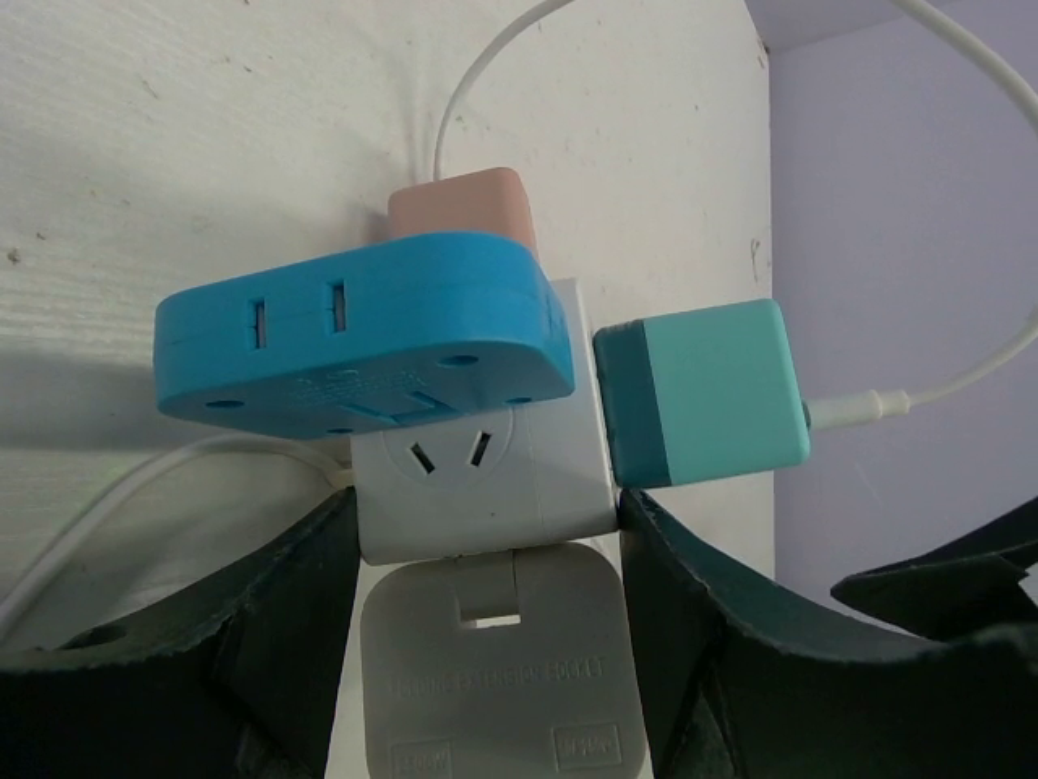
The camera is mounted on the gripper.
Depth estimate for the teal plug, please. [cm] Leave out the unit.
14.9
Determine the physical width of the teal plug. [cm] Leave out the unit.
4.6
